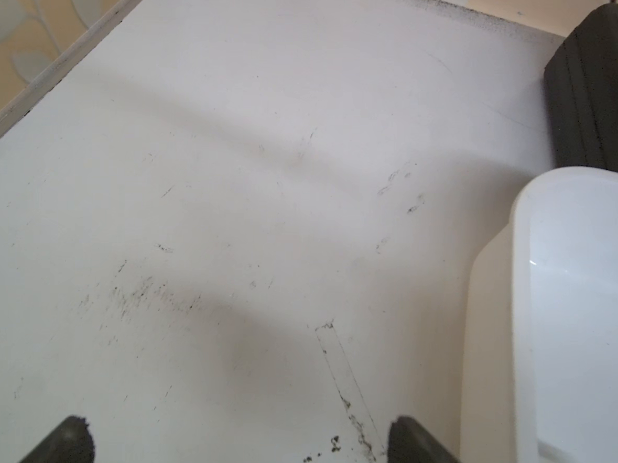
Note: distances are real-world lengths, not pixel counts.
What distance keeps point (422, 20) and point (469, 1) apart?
0.085 metres

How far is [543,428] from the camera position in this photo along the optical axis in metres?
0.219

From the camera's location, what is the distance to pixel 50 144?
9.67 inches

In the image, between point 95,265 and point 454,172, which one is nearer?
point 95,265

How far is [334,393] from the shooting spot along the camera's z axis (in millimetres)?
207

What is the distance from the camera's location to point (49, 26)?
1.046 feet

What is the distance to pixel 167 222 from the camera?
0.771 feet

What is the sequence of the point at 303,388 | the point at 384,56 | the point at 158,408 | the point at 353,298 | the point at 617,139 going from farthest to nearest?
the point at 384,56, the point at 617,139, the point at 353,298, the point at 303,388, the point at 158,408

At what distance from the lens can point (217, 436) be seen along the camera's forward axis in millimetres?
183

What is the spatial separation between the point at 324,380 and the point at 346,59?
0.908 feet

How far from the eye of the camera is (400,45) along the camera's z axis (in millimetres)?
375

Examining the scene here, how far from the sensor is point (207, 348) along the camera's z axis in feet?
0.664

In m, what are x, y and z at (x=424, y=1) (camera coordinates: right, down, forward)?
(0.121, -0.235, 0.420)

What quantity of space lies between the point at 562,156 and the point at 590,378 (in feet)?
0.521

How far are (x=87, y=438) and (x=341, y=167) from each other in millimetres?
241

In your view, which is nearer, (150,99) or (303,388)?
(303,388)

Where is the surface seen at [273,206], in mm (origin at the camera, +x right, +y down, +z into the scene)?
(-28, -17, 258)

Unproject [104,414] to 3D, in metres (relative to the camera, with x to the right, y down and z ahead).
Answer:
(-0.112, 0.095, 0.174)

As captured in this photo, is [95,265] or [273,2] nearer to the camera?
[95,265]

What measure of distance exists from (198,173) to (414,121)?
190 mm

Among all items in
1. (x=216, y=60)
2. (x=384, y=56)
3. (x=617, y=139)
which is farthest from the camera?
(x=384, y=56)

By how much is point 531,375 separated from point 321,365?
0.324 feet

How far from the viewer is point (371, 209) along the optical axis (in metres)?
0.273
